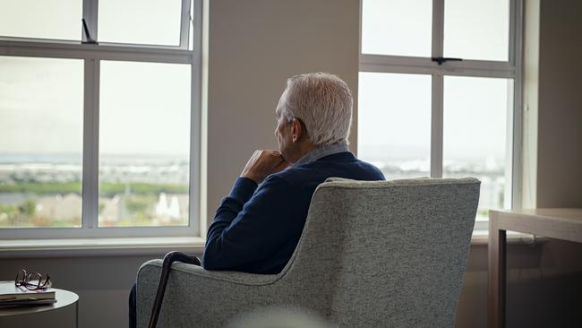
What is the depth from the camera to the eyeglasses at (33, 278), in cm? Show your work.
Edge pixels: (15, 276), (52, 285)
Real size parallel to the image plane ≈ 13.6 cm
Size in pixels = sqrt((52 - 15)^2 + (285 - 276)^2) = 38 px
Focal length ≈ 690 px
Distance from the camera = focal length * real size / size in pixels = 690 * 13.6 / 38 = 246.9 cm
